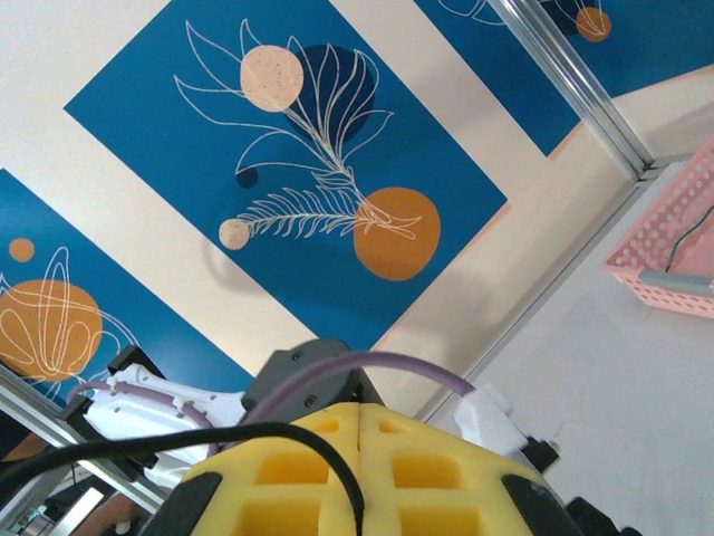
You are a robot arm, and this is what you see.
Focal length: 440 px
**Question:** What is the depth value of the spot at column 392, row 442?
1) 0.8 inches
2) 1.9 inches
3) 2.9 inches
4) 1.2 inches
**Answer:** 3

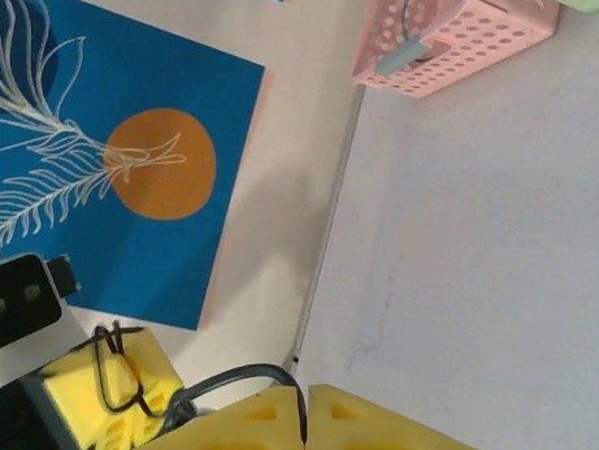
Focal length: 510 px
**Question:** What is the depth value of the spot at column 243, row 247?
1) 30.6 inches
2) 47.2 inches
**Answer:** 1

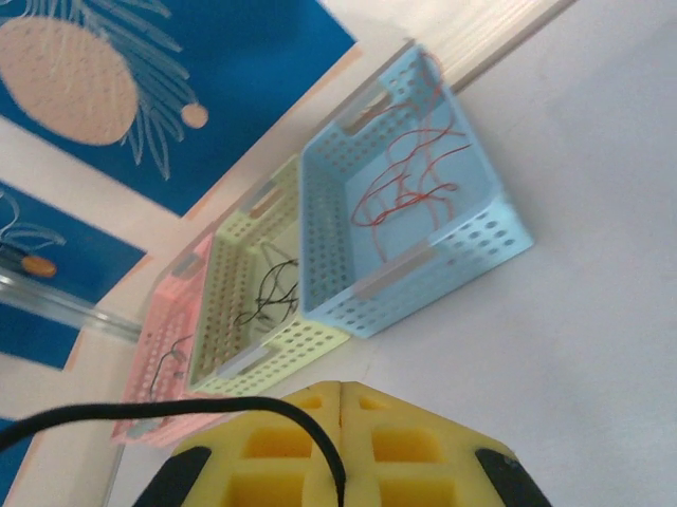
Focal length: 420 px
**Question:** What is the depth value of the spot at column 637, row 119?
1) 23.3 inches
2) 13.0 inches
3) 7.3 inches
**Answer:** 2

